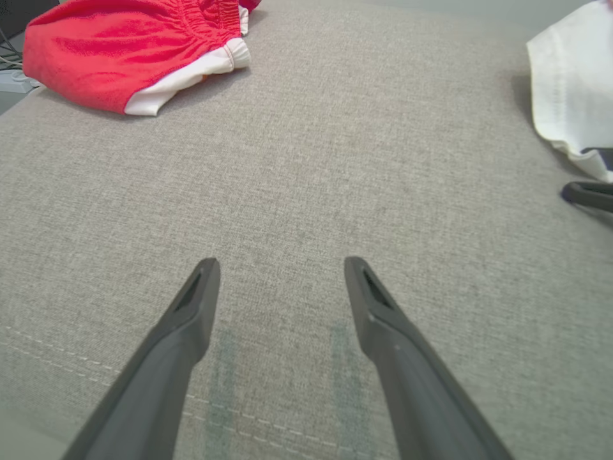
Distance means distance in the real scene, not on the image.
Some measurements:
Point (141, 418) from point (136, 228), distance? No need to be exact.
about 0.11 m
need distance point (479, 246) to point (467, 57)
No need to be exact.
about 0.19 m
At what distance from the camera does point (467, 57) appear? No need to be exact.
about 0.26 m
